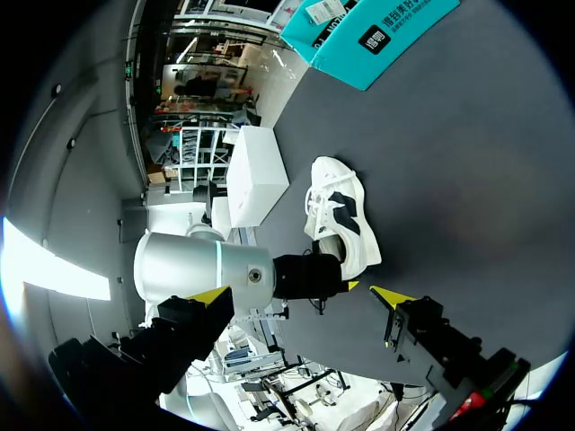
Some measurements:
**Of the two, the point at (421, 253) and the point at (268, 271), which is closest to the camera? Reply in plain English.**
Going with the point at (268, 271).

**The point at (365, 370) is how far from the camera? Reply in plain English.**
0.385 m, roughly.

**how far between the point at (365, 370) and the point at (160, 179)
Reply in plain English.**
Looks like 5.376 m.

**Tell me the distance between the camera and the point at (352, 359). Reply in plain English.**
I'd say 0.431 m.

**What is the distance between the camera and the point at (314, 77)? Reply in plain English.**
That's 0.488 m.

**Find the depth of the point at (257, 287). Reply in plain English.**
0.224 m or so.

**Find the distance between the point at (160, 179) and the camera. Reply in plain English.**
Approximately 3.828 m.

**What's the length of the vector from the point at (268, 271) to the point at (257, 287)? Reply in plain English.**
About 0.026 m.

